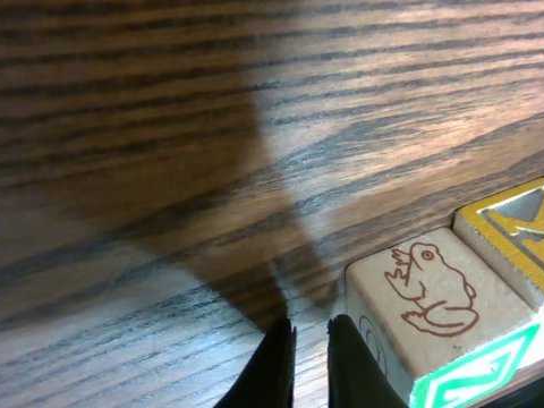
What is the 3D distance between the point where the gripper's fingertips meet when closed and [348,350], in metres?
0.025

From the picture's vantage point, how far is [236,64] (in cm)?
5.3

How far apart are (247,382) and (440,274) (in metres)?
0.048

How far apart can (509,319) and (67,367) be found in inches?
3.62

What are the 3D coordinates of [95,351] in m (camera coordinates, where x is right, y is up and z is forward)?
(-0.037, -0.031, 0.081)

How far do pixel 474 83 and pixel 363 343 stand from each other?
0.056m

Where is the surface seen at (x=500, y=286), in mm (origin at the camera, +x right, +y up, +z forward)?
(49, -18, 75)

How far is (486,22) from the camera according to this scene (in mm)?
60

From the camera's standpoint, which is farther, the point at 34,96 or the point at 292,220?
the point at 292,220

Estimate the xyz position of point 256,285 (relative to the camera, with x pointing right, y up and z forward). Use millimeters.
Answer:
(-3, -18, 83)

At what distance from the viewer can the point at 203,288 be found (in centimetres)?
7.9

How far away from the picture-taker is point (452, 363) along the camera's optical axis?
0.066 metres

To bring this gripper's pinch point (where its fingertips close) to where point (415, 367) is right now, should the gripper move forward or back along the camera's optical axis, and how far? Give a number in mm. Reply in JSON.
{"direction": "back", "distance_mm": 28}

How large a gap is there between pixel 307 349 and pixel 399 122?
0.071m

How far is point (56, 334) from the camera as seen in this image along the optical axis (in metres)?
0.074

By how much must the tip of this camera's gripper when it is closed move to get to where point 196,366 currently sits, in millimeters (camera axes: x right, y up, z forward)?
(-26, -7, 0)

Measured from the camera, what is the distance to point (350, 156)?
0.069 m

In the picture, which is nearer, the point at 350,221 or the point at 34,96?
the point at 34,96

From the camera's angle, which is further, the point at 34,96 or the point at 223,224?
the point at 223,224

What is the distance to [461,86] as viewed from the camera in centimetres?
6.7

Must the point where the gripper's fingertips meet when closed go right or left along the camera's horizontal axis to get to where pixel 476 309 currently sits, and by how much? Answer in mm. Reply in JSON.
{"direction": "right", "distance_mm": 35}

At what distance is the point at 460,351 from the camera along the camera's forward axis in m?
0.067

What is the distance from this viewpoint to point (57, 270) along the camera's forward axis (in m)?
0.066

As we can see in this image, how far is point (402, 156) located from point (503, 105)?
2.4cm
